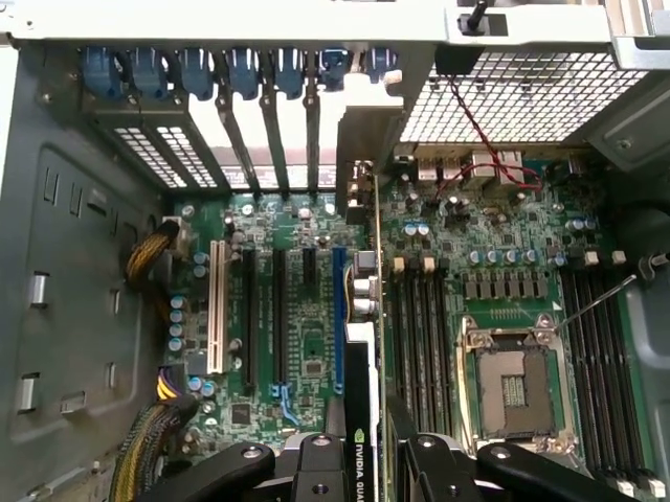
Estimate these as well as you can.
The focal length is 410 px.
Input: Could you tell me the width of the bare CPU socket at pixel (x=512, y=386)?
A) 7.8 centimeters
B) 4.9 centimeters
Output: B
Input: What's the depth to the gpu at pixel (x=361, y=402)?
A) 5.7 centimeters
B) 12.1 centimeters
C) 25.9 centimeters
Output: B
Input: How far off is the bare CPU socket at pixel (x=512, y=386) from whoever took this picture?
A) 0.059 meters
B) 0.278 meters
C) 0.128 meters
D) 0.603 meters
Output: B
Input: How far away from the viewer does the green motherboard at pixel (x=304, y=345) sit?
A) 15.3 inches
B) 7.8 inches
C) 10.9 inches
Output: C
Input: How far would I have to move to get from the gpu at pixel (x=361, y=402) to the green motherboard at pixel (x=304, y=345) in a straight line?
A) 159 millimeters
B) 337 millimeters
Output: A
